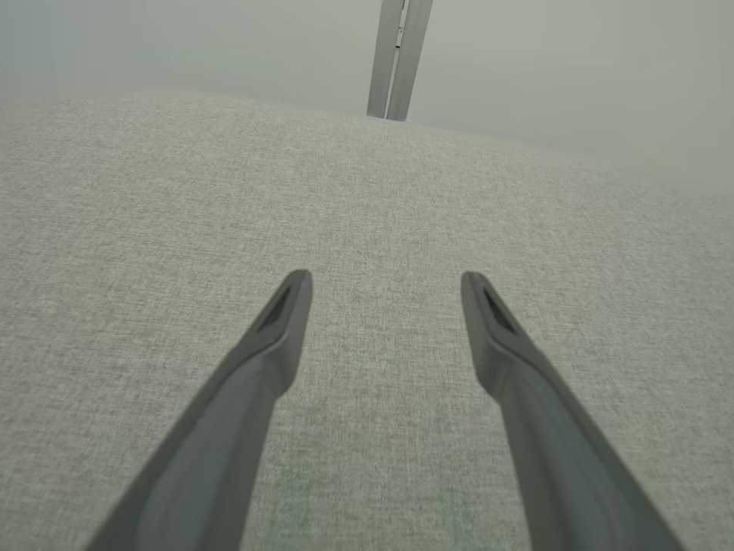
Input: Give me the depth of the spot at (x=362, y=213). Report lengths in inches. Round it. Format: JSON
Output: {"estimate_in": 9}
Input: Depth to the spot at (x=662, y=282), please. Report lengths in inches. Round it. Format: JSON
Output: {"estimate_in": 9}
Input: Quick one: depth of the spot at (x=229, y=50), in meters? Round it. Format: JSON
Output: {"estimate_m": 0.59}
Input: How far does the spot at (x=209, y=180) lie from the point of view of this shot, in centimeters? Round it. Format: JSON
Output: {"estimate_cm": 23}
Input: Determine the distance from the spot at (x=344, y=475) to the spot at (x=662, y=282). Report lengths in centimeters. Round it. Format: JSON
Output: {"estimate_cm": 22}
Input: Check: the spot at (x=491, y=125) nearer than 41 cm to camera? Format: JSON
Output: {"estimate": false}
